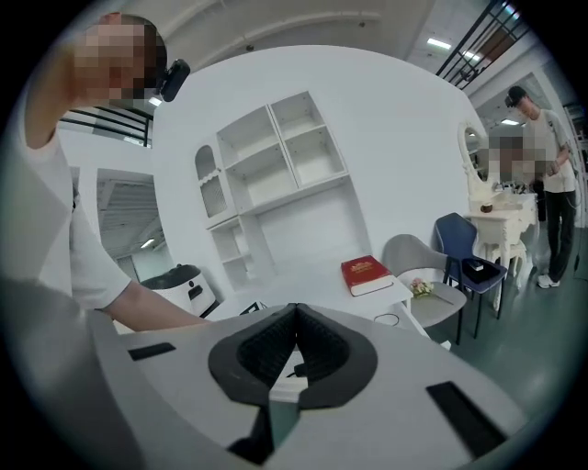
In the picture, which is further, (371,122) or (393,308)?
(371,122)

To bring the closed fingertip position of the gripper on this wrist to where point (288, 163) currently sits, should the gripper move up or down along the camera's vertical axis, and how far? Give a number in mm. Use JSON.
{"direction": "up", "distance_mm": 457}

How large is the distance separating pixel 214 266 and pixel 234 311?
717 millimetres

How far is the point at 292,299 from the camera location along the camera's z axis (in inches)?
25.52

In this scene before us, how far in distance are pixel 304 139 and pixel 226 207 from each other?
2.168ft

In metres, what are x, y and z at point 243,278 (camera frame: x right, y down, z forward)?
(-0.438, 0.364, 1.089)

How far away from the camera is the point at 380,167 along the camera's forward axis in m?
0.855

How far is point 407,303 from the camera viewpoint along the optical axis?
0.390m

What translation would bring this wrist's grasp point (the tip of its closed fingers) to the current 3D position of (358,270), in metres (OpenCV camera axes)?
(0.298, 0.112, 0.499)

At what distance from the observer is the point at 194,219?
1191 mm

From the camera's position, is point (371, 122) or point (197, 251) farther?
point (197, 251)

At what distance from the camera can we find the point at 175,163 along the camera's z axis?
1.165m

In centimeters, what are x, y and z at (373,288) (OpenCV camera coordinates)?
(29.8, 20.8, 47.7)

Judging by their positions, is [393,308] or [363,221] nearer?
[393,308]

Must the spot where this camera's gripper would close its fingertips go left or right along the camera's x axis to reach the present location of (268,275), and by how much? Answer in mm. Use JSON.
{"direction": "left", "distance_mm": 192}

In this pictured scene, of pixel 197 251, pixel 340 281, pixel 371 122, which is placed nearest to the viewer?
pixel 340 281

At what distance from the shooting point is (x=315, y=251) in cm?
103.0

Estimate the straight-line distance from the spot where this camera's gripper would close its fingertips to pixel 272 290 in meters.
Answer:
0.790

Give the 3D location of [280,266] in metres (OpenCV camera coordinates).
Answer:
(-0.127, 0.255, 1.097)

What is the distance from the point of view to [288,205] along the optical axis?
101.7 cm

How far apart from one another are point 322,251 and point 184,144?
71.46 inches

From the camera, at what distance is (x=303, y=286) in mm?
743

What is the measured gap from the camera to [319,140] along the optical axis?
820mm

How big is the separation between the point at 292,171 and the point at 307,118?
0.574 metres

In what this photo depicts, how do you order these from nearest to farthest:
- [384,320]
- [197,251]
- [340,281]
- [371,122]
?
1. [384,320]
2. [340,281]
3. [371,122]
4. [197,251]

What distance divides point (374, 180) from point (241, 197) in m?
0.950

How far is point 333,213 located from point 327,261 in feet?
1.155
